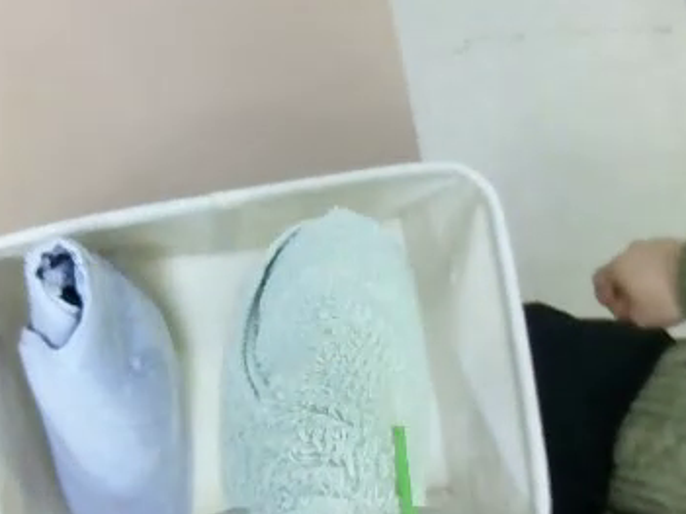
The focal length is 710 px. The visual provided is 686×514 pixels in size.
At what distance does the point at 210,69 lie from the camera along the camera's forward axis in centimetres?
47.1

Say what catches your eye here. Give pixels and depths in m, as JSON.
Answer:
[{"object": "periwinkle blue cone", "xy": [104, 391], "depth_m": 0.302}]

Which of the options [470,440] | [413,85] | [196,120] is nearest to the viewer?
[470,440]

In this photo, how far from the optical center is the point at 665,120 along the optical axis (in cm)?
152.4

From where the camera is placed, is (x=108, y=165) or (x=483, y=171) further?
(x=483, y=171)

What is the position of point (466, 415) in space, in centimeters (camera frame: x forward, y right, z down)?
(42.2, 7.6, 9.6)

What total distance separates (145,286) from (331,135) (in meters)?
0.161

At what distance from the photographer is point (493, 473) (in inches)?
15.67

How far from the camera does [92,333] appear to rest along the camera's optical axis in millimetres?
273

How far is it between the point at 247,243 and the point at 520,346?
18.2cm

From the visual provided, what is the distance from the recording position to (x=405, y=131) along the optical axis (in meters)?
0.491

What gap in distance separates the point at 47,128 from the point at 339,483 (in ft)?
1.364

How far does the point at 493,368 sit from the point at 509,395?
0.060 ft

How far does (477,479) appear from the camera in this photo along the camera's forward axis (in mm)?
419

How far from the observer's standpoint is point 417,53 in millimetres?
1419

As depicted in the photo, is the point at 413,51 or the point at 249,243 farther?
the point at 413,51

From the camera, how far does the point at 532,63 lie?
1.466 meters

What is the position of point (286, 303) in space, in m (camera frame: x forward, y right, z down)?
(0.151, -0.012, 0.010)
